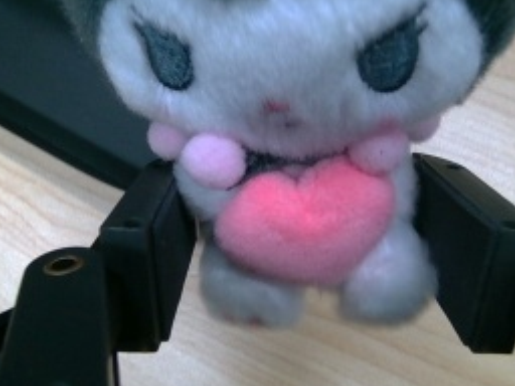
Relative to the small fuzzy keychain toy seen at (292, 45), how far left/right, up/down and forward/back is the pink heart seen at (298, 226), using the camera's directions? A rough figure will do.

Right by 2 millimeters; down by 28 millimeters; forward by 12 millimeters.

Would a 39 millimeters gap between the fingers be too small for the pink heart? Write 1 for yes and 0 for no.

0

